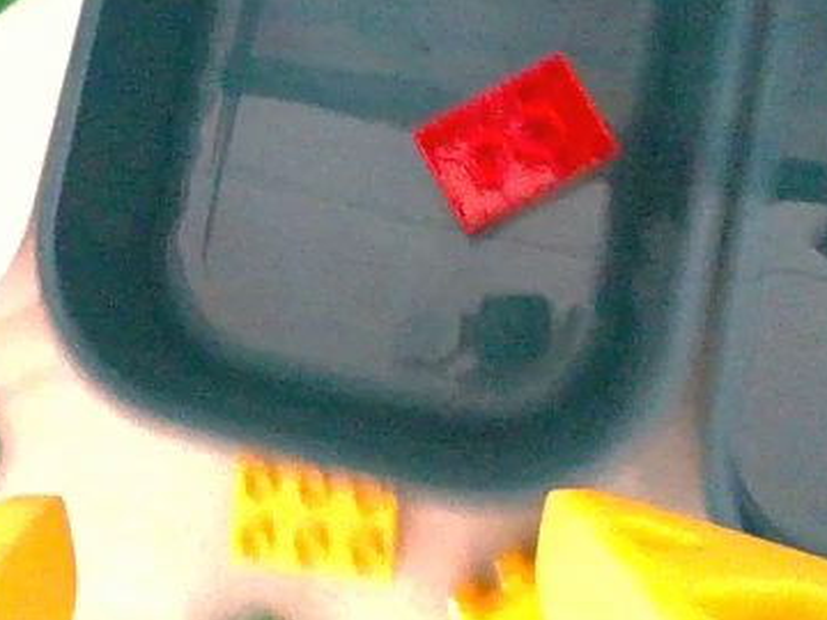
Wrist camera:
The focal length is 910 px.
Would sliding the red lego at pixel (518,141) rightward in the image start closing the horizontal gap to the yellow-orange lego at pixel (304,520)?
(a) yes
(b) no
b
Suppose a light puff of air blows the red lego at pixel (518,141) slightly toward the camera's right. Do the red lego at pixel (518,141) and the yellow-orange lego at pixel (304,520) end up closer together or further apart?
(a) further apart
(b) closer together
a
